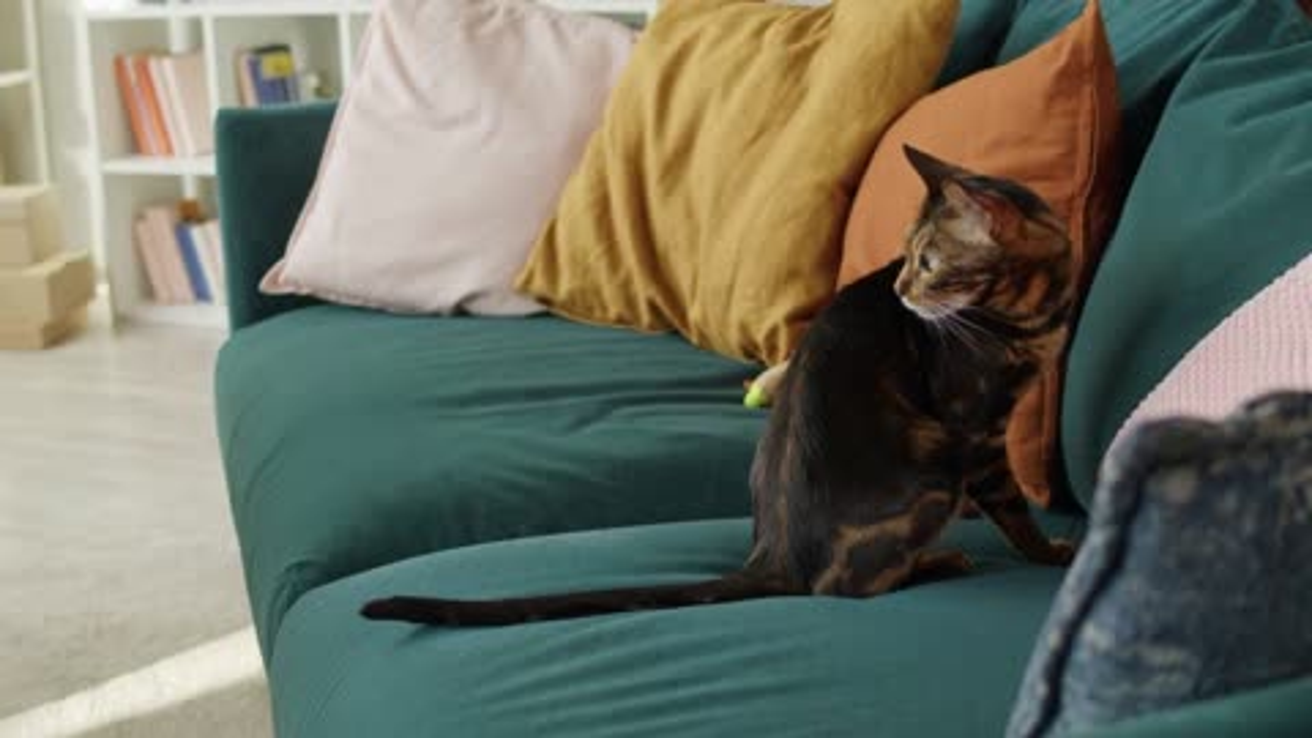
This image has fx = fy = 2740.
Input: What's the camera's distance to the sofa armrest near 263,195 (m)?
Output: The sofa armrest near 263,195 sits about 3.081 m away.
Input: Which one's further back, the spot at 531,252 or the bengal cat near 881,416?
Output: The spot at 531,252, by depth.
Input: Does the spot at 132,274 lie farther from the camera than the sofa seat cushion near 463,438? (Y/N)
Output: Y
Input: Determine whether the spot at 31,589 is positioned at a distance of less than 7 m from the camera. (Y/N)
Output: Y
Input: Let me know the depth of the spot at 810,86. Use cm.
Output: Roughly 271.3 cm.
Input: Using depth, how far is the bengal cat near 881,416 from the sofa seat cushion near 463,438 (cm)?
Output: Close to 50.1 cm.
